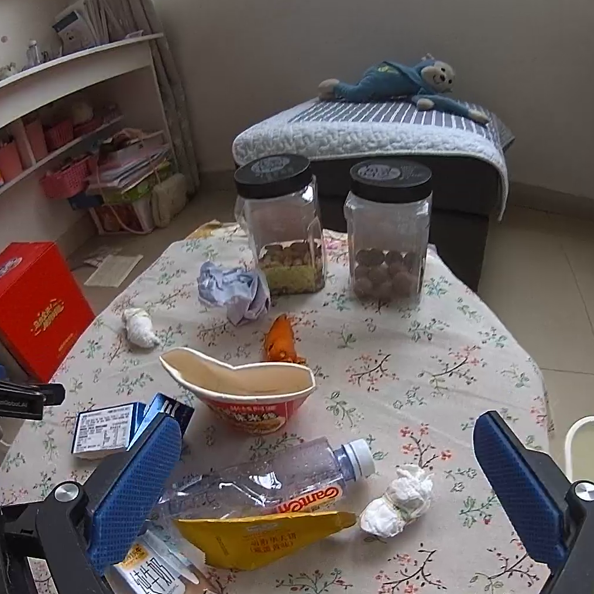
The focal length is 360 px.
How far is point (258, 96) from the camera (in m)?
1.128
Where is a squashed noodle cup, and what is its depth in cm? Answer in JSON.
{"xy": [241, 391], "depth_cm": 27.3}
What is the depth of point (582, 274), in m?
0.858
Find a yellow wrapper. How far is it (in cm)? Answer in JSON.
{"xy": [265, 538], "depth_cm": 23.5}
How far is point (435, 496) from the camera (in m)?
0.273
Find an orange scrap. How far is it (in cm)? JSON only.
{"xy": [281, 339], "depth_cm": 38.3}
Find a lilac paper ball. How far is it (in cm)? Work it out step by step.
Location: (236, 286)
Endpoints: (197, 289), (268, 299)
Size in pixels = √((268 - 197)² + (299 - 289)²) = 72 px
Actual size ≈ 8.4 cm
Depth = focal length × actual size / size in pixels = 360 × 8.4 / 72 = 42.0 cm
